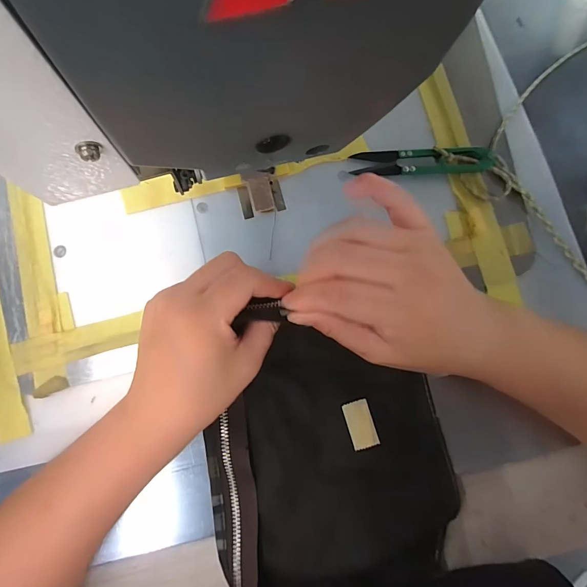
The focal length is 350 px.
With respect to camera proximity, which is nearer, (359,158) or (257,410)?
(257,410)

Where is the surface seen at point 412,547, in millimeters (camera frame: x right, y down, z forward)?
(75, 166, 251)

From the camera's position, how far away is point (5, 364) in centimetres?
23.4

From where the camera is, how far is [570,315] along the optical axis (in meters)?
0.291

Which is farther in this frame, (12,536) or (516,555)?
(516,555)

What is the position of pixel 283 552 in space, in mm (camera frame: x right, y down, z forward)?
(-9, 172, 242)

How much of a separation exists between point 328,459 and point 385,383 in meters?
0.067

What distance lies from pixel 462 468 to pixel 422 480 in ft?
0.141

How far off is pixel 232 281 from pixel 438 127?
228 mm

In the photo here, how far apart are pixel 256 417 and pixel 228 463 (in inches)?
1.41

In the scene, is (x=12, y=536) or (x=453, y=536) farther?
(x=453, y=536)

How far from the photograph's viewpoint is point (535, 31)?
314mm

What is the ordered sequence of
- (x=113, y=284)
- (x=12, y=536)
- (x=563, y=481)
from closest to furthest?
(x=12, y=536)
(x=113, y=284)
(x=563, y=481)

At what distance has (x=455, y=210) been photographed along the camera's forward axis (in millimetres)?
290

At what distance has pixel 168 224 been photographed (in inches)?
10.43

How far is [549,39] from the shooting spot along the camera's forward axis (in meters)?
0.313

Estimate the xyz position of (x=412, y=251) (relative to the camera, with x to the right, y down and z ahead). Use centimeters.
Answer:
(5.7, -2.2, 18.2)

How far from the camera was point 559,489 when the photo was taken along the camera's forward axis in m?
0.286

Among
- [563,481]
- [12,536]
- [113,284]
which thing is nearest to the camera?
[12,536]

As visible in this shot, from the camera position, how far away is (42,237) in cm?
24.9

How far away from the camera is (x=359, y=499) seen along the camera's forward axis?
9.96 inches

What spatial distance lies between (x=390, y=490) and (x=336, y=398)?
0.221 feet

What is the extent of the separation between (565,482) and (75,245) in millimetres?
406
